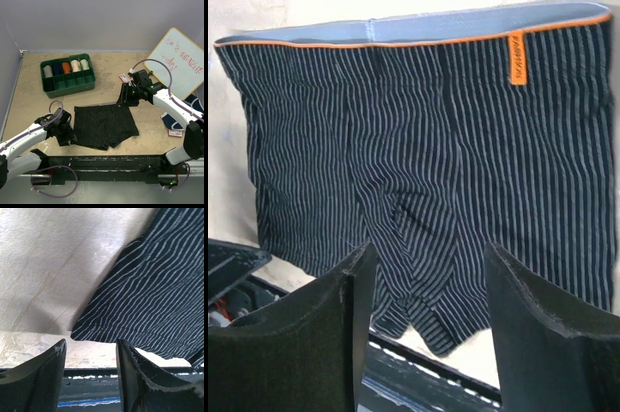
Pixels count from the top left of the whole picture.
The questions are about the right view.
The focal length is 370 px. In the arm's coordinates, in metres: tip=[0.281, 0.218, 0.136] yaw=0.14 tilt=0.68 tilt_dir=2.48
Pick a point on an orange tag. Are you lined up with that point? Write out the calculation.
Orange tag: pixel (517, 58)
Going straight down, the gripper lands at: (520, 169)
Offset right in the image ~ -0.006 m
Offset up in the image ~ 0.069 m
Image right, in the arm's axes = (cos(yaw), sin(yaw)) = (cos(0.14), sin(0.14)) = (0.990, 0.140)
Image up, in the arm's axes = (-sin(yaw), cos(yaw)) = (-0.140, 0.990)
Move = offset right * image right + offset up * image up = -0.006 * (0.990, 0.140) + 0.069 * (-0.140, 0.990) = (-0.016, 0.067) m
Goal = tip + move = (0.281, 0.218) + (-0.016, 0.067) = (0.265, 0.285) m
Length of the move = sqrt((-0.016)**2 + 0.067**2) = 0.069 m
Lined up (within 0.02 m)? 0.069 >= 0.02, so no
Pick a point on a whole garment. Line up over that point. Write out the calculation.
Whole garment: pixel (432, 154)
Going straight down, the gripper lands at: (520, 169)
Offset right in the image ~ -0.065 m
Offset up in the image ~ 0.001 m
Image right, in the arm's axes = (cos(yaw), sin(yaw)) = (cos(0.14), sin(0.14)) = (0.990, 0.140)
Image up, in the arm's axes = (-sin(yaw), cos(yaw)) = (-0.140, 0.990)
Move = offset right * image right + offset up * image up = -0.065 * (0.990, 0.140) + 0.001 * (-0.140, 0.990) = (-0.064, -0.008) m
Goal = tip + move = (0.281, 0.218) + (-0.064, -0.008) = (0.217, 0.210) m
Length of the move = sqrt((-0.064)**2 + (-0.008)**2) = 0.064 m
Lined up before moving (within 0.02 m)? 0.064 >= 0.02, so no
